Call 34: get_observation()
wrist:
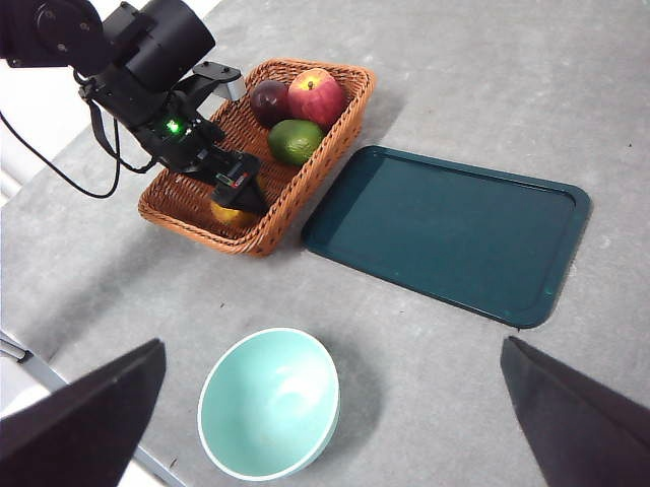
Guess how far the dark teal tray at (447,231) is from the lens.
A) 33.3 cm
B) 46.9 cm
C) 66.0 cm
B
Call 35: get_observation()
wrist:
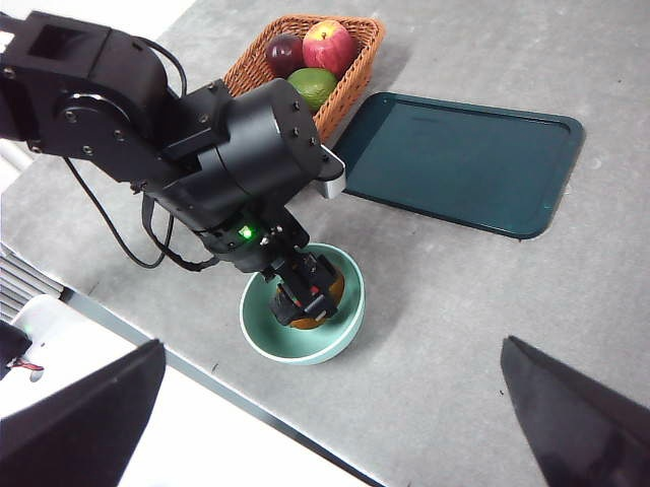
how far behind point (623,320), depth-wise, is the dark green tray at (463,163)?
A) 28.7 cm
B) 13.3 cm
B
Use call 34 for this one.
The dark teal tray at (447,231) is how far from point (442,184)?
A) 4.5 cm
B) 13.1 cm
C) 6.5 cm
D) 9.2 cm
C
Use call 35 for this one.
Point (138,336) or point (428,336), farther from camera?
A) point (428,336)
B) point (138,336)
B
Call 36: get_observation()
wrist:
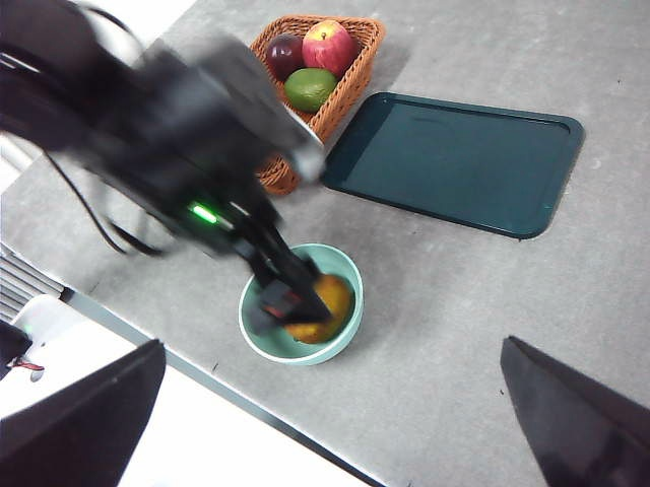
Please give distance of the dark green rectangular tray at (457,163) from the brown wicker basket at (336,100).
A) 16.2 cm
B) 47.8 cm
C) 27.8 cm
A
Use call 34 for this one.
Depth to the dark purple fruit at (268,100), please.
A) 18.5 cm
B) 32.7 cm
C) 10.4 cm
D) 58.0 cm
D
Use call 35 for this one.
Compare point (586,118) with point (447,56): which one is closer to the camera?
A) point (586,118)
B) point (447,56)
A
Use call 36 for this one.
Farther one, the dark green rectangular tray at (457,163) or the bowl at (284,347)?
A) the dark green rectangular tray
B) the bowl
A
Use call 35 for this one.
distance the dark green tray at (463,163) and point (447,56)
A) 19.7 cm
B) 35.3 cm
A
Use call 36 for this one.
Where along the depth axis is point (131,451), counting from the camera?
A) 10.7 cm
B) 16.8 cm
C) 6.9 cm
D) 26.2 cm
A
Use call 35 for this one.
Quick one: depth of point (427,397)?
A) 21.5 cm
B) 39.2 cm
B
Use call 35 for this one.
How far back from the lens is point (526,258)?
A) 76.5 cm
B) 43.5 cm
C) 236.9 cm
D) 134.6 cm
B
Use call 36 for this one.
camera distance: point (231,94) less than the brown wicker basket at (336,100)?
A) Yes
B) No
A
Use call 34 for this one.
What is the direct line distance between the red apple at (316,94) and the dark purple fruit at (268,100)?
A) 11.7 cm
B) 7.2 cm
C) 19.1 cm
B
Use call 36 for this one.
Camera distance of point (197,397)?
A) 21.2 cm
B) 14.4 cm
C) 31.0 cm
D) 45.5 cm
D
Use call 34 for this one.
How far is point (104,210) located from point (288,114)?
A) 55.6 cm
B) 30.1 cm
B
